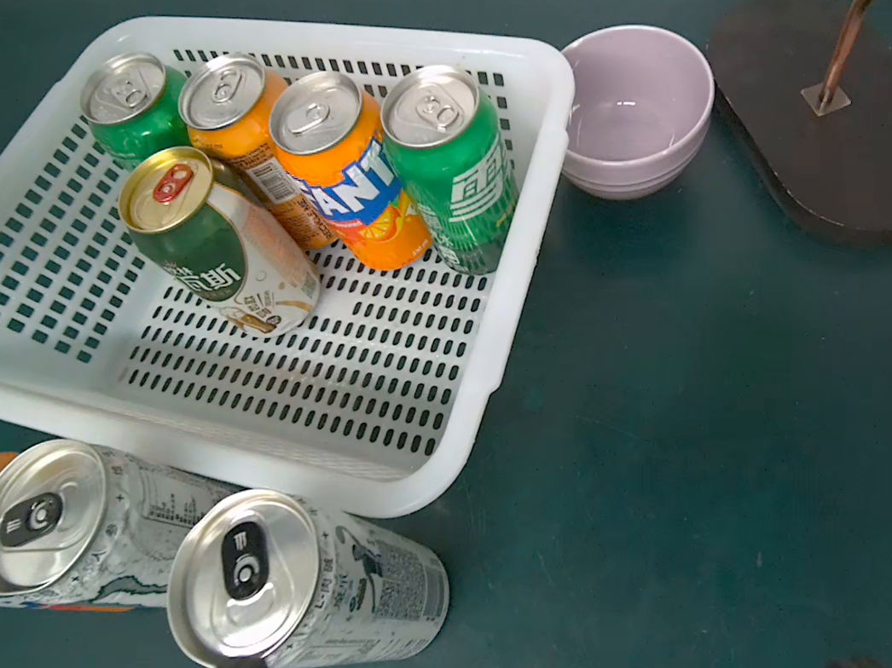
> If the image's left-right axis were kept as is, which side of the bright green can located at (442, 130) would the white Monster can located at (299, 584) be on: right or left? Answer in JSON.
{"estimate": "left"}
> Which of the bright green can located at (442, 130) or the white Monster can located at (299, 584) could be slid left, as the camera sees it, without getting any closer to the other? Answer in JSON.
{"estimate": "the white Monster can"}
> If you index the photo as a matrix with rows counted from the top, does the white Monster can located at (299, 584) sit in a later row than the orange can located at (327, 116)? Answer in JSON.
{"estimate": "yes"}
> When painting this scene from back to front, would the white Monster can located at (299, 584) be painted before the bright green can located at (442, 130)? Answer in JSON.
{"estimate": "no"}
> If both were identical tools, which would look smaller to this wrist camera, the orange can located at (327, 116) or the white Monster can located at (299, 584)? Answer in JSON.
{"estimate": "the orange can"}
